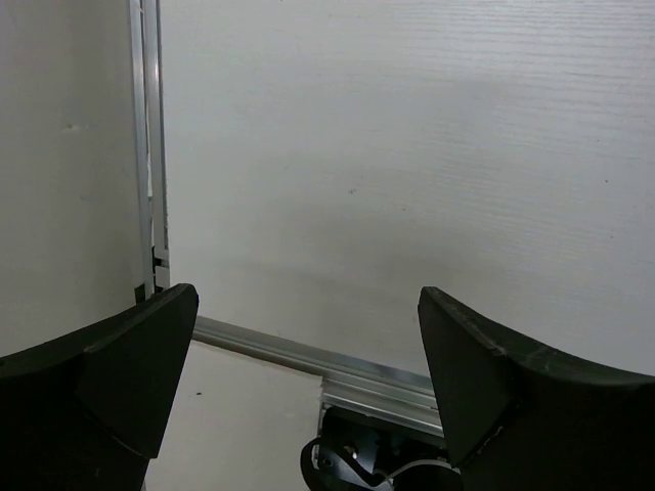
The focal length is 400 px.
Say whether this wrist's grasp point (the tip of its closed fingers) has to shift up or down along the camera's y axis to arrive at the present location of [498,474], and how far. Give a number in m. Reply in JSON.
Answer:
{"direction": "down", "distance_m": 0.030}

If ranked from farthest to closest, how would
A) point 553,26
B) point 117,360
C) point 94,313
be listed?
point 94,313 > point 553,26 > point 117,360

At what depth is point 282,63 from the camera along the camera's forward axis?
0.885 ft

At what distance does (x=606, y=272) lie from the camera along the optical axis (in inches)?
9.74

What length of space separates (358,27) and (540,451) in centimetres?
25.0

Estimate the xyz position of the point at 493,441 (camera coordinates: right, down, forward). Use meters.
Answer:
(0.037, 0.041, 0.085)

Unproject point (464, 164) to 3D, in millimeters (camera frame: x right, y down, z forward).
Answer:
(92, -54, 254)

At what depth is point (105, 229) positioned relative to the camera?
362mm

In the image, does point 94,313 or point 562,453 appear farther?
point 94,313

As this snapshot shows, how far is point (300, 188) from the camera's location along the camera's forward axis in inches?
11.56

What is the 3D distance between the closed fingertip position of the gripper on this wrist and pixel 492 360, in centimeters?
7.7

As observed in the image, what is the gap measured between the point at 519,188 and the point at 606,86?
6.9 centimetres

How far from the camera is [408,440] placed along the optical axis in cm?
32.6

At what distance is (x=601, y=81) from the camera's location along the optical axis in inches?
8.61

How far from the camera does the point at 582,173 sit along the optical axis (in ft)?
0.771

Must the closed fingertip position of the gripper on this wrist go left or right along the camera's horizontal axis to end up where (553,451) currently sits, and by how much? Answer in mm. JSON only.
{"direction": "right", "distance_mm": 43}

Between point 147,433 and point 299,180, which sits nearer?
point 147,433

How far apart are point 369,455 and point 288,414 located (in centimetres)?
7.9

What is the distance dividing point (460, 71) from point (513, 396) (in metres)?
0.216

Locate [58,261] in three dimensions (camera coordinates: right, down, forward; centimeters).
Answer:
(-21.3, 1.0, 32.5)

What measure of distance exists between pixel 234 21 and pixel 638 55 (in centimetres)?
24.0

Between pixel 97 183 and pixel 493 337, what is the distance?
349 millimetres

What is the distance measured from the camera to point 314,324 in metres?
0.327

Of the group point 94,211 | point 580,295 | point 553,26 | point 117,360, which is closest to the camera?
point 117,360

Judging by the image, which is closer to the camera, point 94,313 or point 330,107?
point 330,107

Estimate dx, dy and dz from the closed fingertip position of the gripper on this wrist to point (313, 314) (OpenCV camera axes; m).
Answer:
(0.000, 0.036, 0.174)

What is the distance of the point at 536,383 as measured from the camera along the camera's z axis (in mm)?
68
